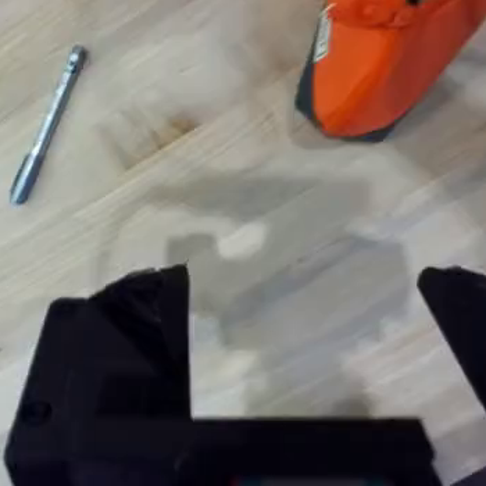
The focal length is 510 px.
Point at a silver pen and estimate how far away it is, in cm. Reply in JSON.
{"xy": [47, 122], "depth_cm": 42.7}
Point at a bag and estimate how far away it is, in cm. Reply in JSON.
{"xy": [392, 49], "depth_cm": 32.4}
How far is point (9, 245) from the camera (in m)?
0.437
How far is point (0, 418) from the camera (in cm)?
44.3
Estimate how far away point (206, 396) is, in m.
0.427
